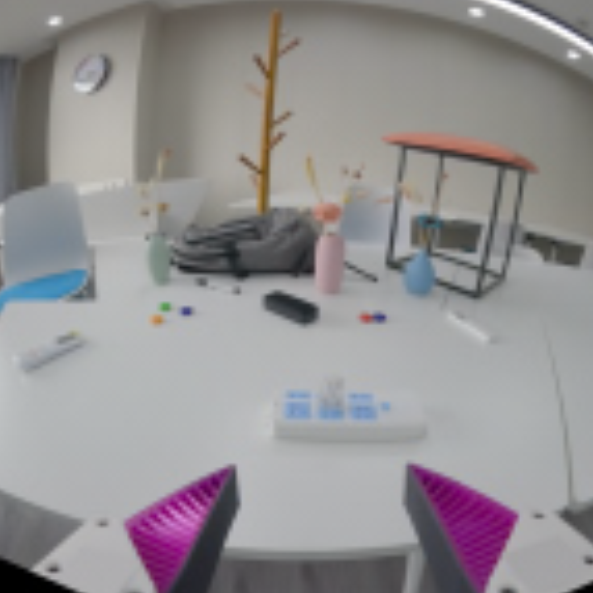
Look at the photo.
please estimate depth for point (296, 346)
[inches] about 27.9 in
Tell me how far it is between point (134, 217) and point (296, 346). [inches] about 63.8 in
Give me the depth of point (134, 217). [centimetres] about 191.1 cm
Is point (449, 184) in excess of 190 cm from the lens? yes
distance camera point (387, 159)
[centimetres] about 289.9 cm
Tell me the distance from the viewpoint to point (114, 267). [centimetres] about 117.5 cm
